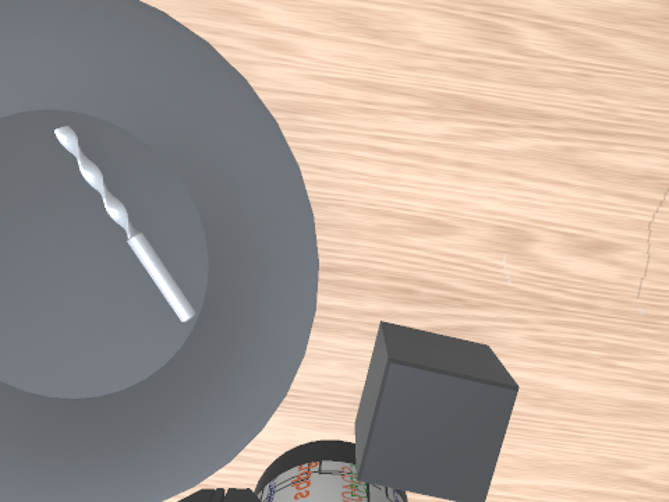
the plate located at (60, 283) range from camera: 20.0 cm
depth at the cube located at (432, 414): 16.7 cm
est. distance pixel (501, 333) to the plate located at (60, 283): 15.3 cm
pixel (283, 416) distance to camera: 21.0 cm
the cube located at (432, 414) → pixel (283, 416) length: 6.5 cm
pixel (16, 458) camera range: 20.1 cm
